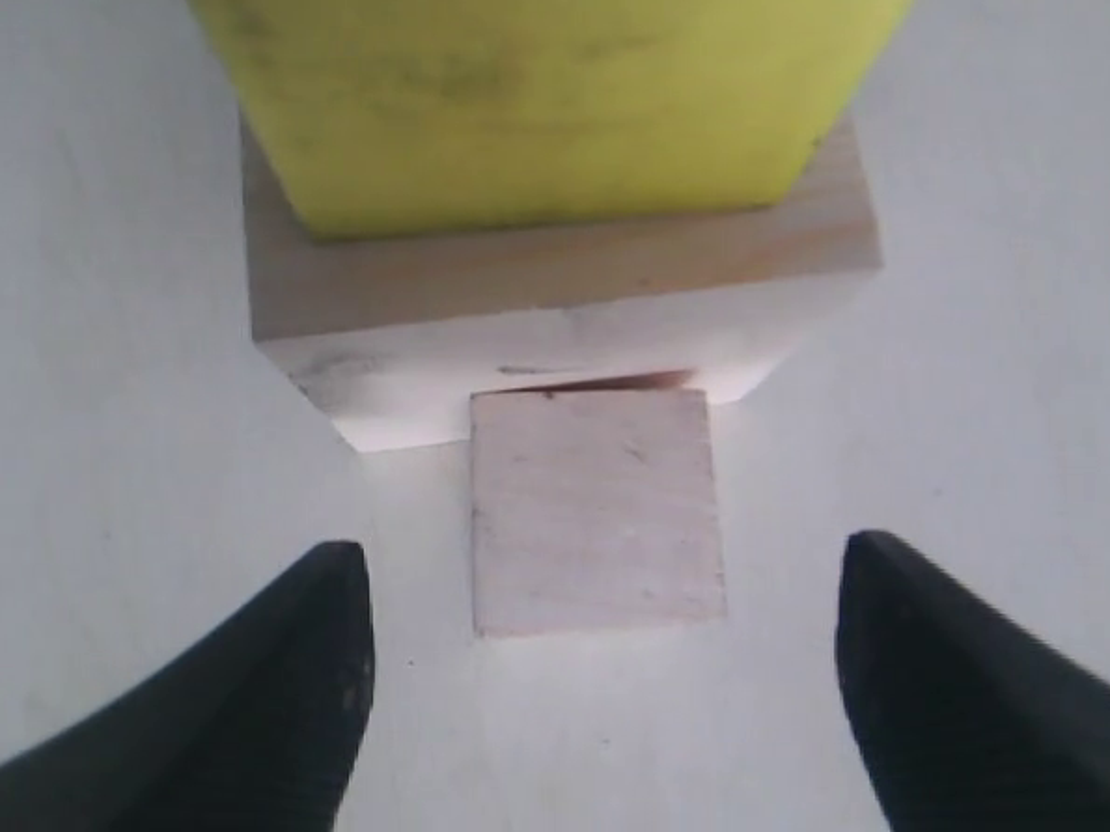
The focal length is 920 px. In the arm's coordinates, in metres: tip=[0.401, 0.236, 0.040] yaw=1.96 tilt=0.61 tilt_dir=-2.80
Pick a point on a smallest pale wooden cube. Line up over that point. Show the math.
Smallest pale wooden cube: at (594, 504)
Spot straight below the gripper: (595, 602)
Gap right in the image: about -0.001 m
Gap up in the image: about 0.014 m
Image right, in the arm's axes = (cos(yaw), sin(yaw)) = (cos(1.96), sin(1.96)) = (-0.379, 0.925)
Image up, in the arm's axes = (-sin(yaw), cos(yaw)) = (-0.925, -0.379)
Move = gap right * image right + gap up * image up = -0.001 * (-0.379, 0.925) + 0.014 * (-0.925, -0.379) = (-0.013, -0.006) m
New position = tip + move = (0.401, 0.236) + (-0.013, -0.006) = (0.388, 0.230) m
Length of the move = sqrt((-0.013)^2 + (-0.006)^2) = 0.014 m
Lined up before the move (within 0.02 m)? 0.014 < 0.02, so yes
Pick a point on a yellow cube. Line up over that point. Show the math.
Yellow cube: at (430, 81)
Spot straight below the gripper: (595, 602)
Gap right in the image: about -0.020 m
Gap up in the image: about 0.046 m
Image right, in the arm's axes = (cos(yaw), sin(yaw)) = (cos(1.96), sin(1.96)) = (-0.379, 0.925)
Image up, in the arm's axes = (-sin(yaw), cos(yaw)) = (-0.925, -0.379)
Move = gap right * image right + gap up * image up = -0.020 * (-0.379, 0.925) + 0.046 * (-0.925, -0.379) = (-0.035, -0.036) m
New position = tip + move = (0.401, 0.236) + (-0.035, -0.036) = (0.366, 0.200) m
Length of the move = sqrt((-0.035)^2 + (-0.036)^2) = 0.050 m
Lined up before the move (within 0.02 m)? 0.050 >= 0.02, so no
